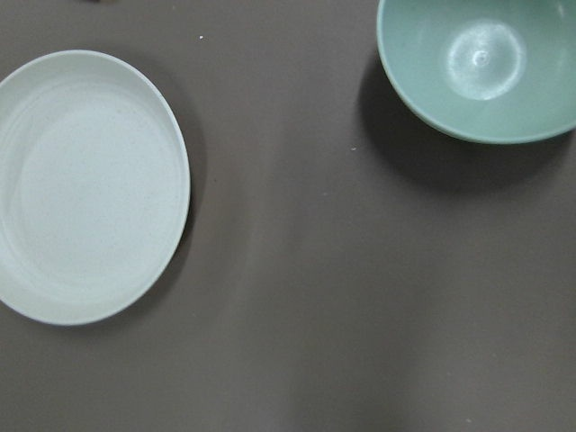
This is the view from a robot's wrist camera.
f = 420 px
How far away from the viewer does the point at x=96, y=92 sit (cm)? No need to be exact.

34 centimetres

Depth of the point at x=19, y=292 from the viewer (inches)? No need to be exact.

13 inches

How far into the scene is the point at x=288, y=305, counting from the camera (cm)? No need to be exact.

30 centimetres

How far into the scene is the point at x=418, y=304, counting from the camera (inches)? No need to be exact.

11 inches

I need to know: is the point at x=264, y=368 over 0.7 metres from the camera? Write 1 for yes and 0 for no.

0

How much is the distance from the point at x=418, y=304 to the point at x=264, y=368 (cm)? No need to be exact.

12 centimetres

